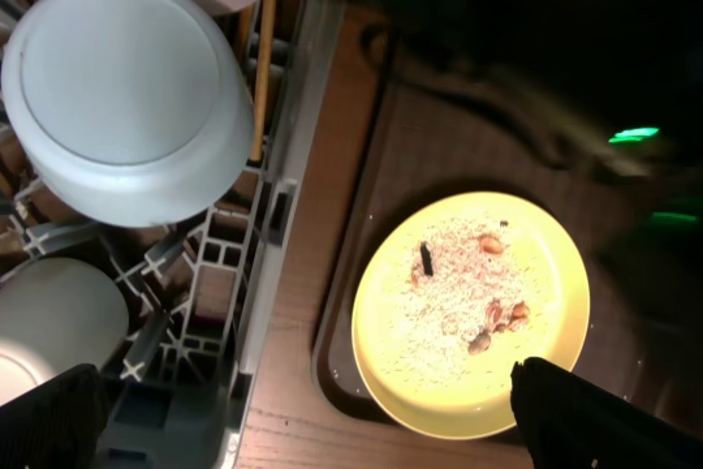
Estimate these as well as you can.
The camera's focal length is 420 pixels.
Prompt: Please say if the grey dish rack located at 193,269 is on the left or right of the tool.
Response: left

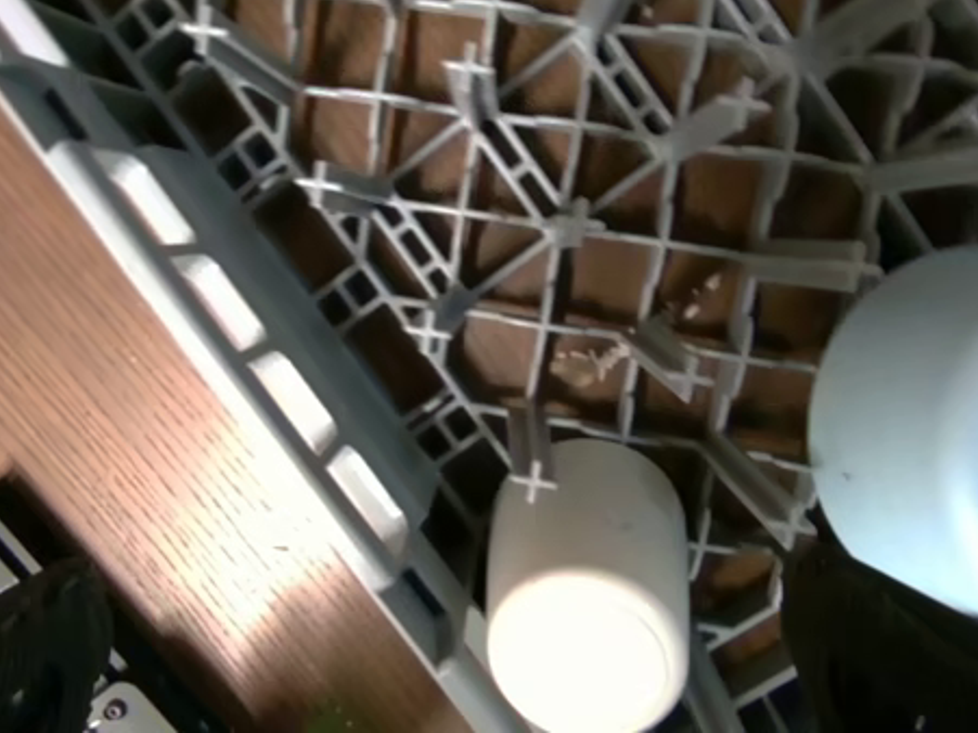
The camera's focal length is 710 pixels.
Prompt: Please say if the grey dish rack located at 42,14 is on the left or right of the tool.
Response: left

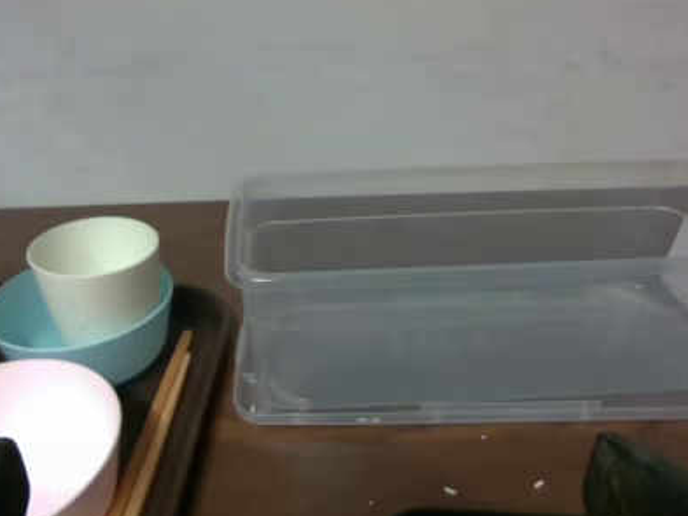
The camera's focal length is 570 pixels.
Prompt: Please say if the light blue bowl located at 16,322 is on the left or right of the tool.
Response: left

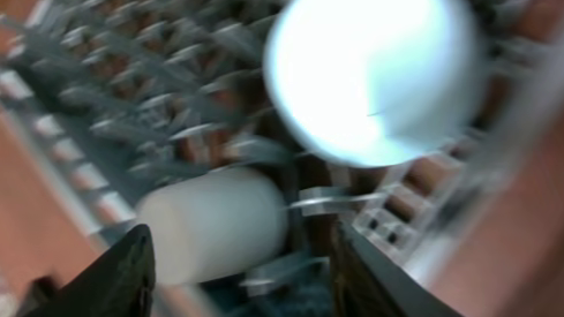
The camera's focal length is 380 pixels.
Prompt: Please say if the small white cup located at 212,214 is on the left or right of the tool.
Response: left

